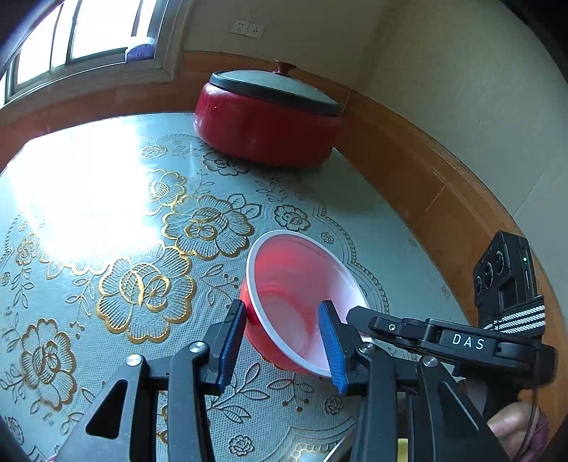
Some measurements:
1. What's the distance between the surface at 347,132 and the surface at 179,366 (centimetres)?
approximately 159.6 cm
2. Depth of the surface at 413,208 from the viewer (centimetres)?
approximately 102.8 cm
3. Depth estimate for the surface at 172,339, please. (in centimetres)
approximately 16.0 cm
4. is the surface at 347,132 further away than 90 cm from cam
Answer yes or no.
yes
